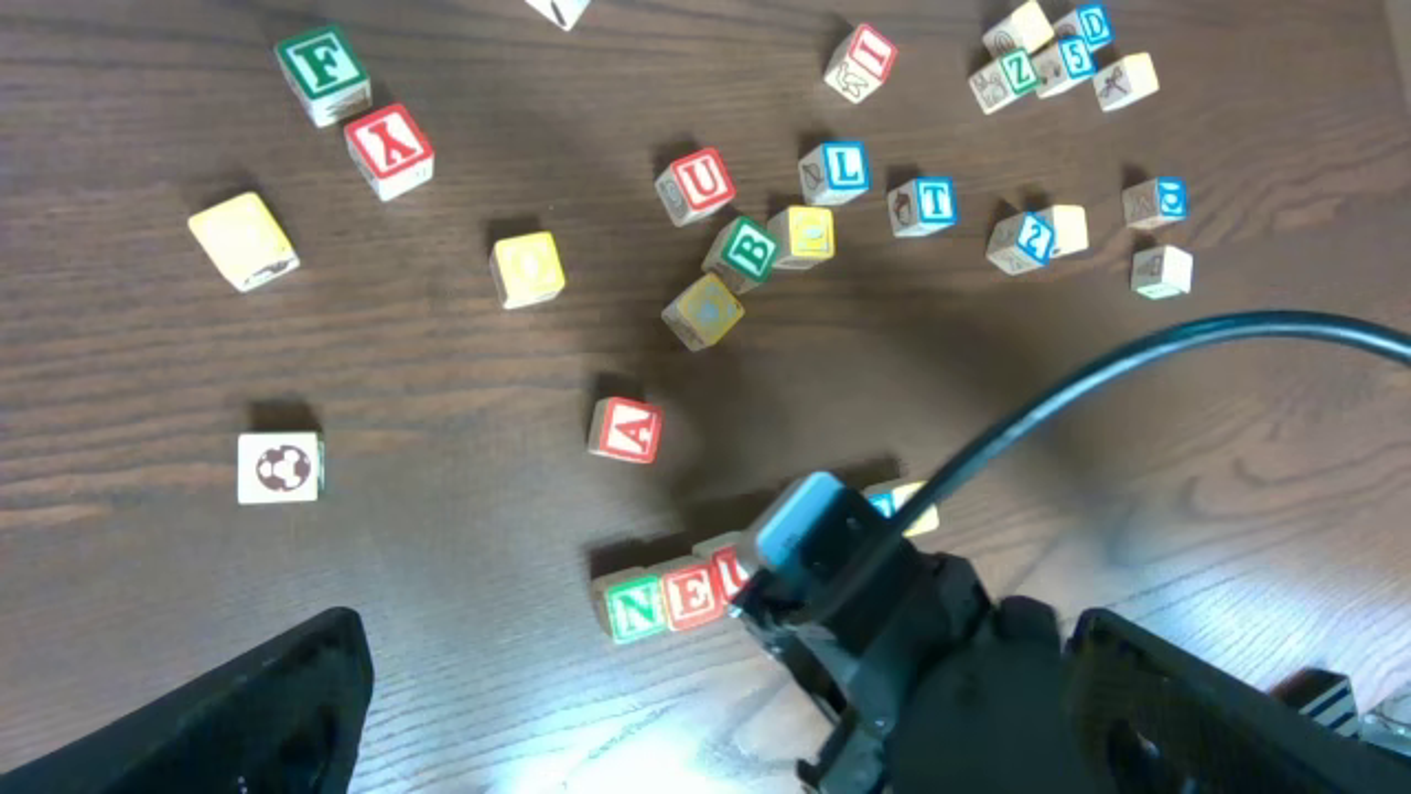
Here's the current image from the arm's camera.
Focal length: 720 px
[request] What width must the gripper clear to close on the yellow cube at <525, 267>, in m?
[reply] 0.033 m
[request] How much jaw opening does the blue-faced cube at <834, 175> require, in m?
[reply] 0.042 m
[request] the yellow cube at <525, 267> vs the blue-faced cube at <834, 175>, which is further away
[reply] The blue-faced cube
